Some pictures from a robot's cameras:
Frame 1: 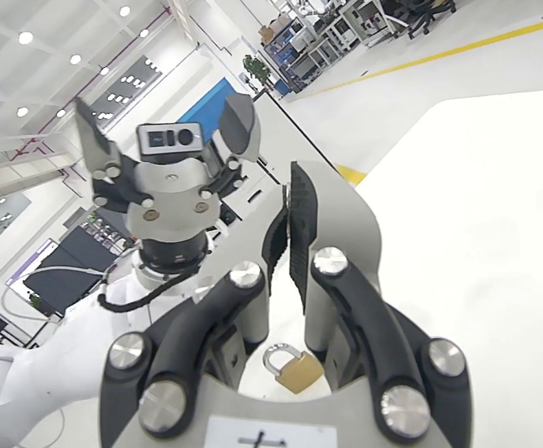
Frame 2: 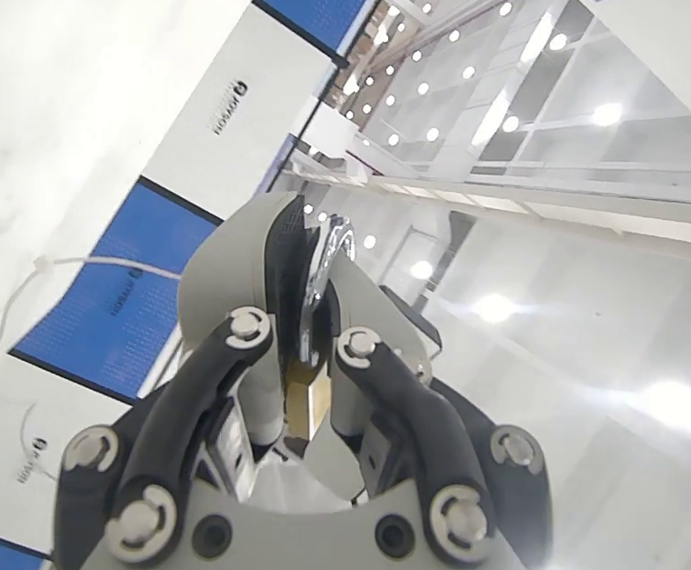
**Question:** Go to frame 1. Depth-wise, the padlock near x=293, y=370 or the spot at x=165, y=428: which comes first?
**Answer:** The spot at x=165, y=428.

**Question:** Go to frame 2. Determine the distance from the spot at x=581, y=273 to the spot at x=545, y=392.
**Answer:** Approximately 2.0 m.

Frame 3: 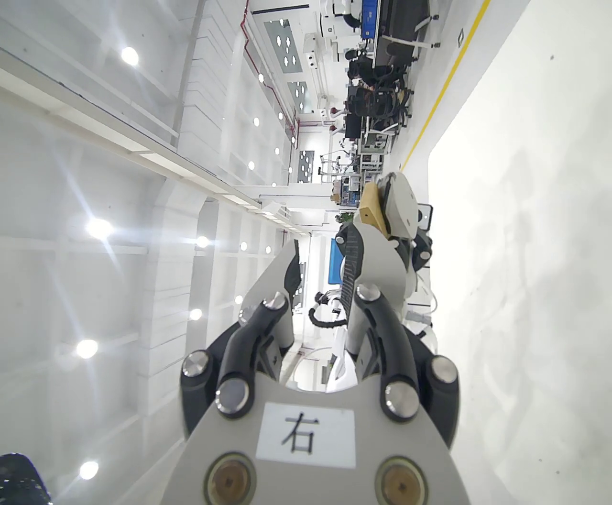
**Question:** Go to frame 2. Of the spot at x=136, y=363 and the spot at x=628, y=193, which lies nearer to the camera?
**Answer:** The spot at x=136, y=363.

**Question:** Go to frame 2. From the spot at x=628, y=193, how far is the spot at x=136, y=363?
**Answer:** Approximately 6.9 m.

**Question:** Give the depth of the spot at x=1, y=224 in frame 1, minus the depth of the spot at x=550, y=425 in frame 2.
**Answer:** -1.2 m.

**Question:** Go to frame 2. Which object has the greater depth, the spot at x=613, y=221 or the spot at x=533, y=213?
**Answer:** The spot at x=533, y=213.

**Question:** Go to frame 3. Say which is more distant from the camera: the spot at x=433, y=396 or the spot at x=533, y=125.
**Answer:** The spot at x=533, y=125.

